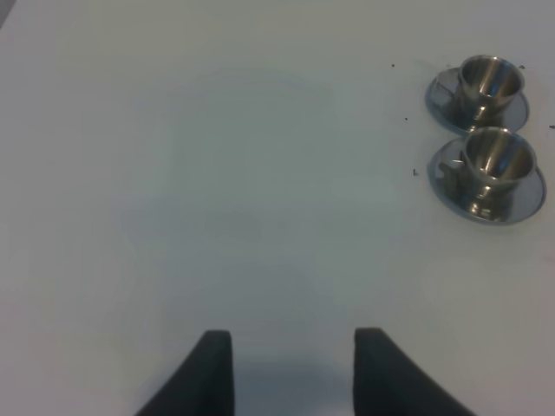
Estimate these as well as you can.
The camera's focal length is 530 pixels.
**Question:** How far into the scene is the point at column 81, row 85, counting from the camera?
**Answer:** About 0.461 metres

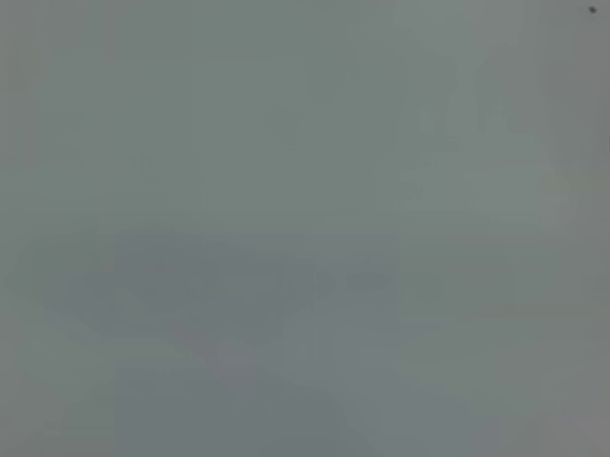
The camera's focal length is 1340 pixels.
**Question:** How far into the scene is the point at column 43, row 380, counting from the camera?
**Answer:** About 0.368 metres

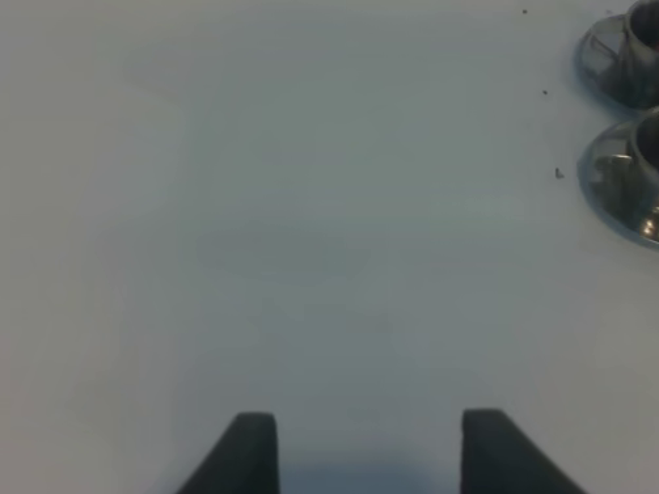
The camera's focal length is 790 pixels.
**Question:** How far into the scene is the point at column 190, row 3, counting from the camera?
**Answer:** About 0.481 metres

